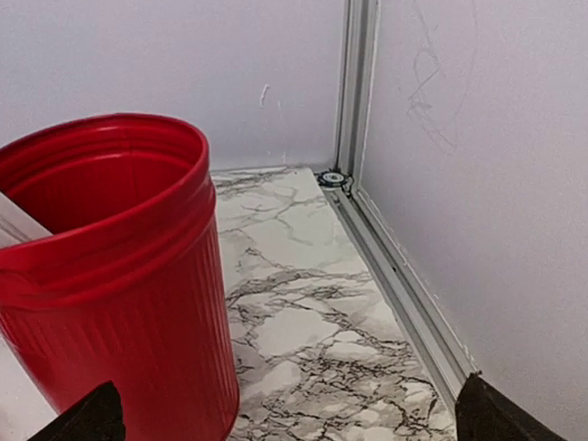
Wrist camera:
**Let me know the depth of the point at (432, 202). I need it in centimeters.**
About 34.6 cm.

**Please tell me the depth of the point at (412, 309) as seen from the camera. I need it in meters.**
0.289 m from the camera.

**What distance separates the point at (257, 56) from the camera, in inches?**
Somewhere near 17.1 in.

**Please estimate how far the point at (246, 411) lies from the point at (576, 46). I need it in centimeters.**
Best guess: 28.3 cm.

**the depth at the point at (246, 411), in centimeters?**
Maybe 20.4 cm.

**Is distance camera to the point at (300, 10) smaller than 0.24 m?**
No

